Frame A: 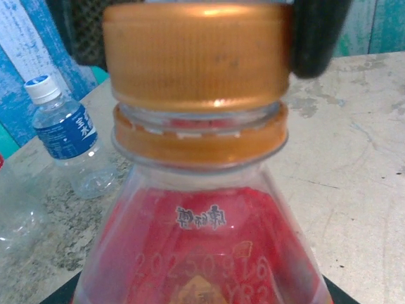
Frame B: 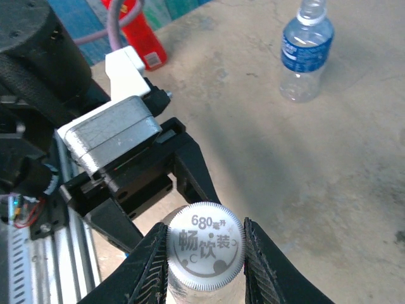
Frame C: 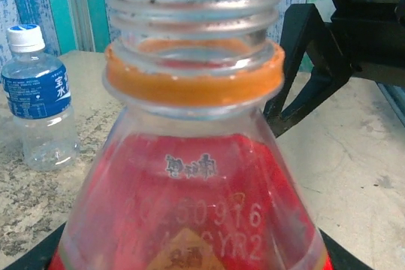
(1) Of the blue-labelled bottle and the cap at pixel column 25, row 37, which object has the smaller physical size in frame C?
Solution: the cap
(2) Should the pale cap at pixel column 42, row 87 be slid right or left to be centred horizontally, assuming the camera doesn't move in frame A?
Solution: right
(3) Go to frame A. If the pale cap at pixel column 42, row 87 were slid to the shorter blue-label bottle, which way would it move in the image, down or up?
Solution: down
